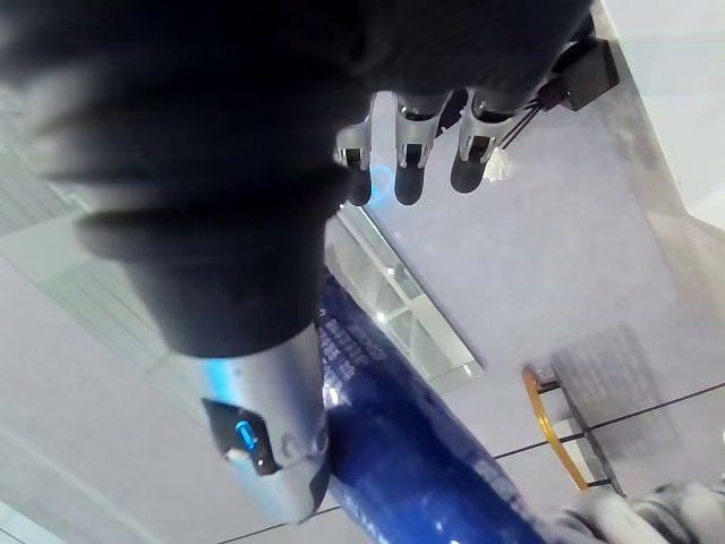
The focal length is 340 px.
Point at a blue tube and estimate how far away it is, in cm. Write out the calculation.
Pixel: (416, 481)
Edges: (334, 496), (442, 402)
Apparent span = √((442 − 334)² + (496 − 402)²) = 143 px
Real span ≈ 3.7 cm
Depth = focal length × real span / apparent span = 340 × 3.7 / 143 = 8.8 cm
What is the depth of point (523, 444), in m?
0.670
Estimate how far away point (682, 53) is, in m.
0.250
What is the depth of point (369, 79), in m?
0.061
